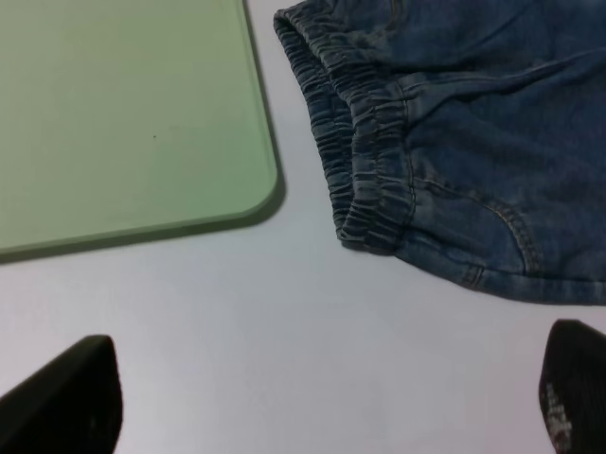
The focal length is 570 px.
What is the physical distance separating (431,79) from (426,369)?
0.222 m

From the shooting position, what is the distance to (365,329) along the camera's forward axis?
359 millimetres

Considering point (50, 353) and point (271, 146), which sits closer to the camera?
point (50, 353)

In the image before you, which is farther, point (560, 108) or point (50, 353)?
point (560, 108)

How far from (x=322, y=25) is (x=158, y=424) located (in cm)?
32.9

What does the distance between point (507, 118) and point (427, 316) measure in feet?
0.568

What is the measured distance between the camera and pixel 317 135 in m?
0.433

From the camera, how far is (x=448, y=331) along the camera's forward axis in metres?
0.359

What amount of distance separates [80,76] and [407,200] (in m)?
0.273

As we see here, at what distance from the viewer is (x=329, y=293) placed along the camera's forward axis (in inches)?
14.58

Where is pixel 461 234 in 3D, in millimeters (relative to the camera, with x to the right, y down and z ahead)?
(108, 5, 390)

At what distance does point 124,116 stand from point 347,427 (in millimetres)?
276

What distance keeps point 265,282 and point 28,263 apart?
0.154m

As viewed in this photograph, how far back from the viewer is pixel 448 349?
35.3 cm

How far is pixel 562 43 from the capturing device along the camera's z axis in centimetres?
47.1

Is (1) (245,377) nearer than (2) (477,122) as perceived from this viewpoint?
Yes

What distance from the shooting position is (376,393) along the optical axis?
33.8 centimetres

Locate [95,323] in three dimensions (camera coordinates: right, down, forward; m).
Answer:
(-0.127, 0.059, 0.356)

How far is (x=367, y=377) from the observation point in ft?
1.125

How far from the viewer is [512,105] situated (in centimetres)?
44.0

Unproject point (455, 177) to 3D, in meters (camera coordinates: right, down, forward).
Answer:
(0.111, -0.036, 0.417)
